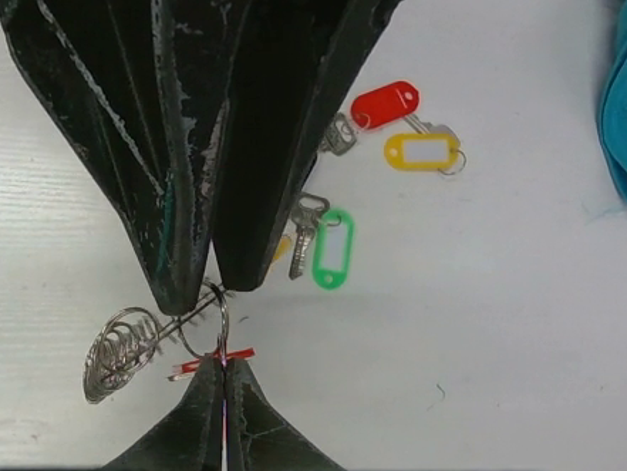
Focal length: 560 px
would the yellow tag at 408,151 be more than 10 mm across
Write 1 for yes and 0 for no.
1

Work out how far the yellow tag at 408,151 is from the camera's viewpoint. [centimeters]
34.6 cm.

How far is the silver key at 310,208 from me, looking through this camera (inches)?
About 13.1 in.

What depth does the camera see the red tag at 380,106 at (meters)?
The depth is 0.342 m.

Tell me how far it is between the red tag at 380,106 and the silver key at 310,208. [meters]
That's roughly 0.080 m.

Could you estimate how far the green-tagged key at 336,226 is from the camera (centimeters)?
33.4 cm, roughly.

